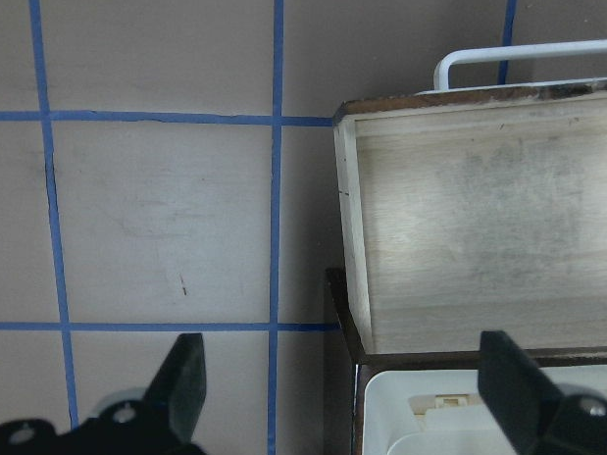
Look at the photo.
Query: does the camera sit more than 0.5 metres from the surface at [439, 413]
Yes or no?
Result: No
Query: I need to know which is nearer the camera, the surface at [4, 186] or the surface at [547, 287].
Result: The surface at [547, 287]
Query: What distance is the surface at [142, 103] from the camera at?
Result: Approx. 0.480 metres
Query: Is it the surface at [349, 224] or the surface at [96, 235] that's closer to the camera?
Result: The surface at [349, 224]
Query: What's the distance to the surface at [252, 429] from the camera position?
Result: Approx. 0.572 metres
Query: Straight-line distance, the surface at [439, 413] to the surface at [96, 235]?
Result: Approx. 0.402 metres
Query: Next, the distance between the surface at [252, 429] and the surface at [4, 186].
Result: Approx. 0.399 metres
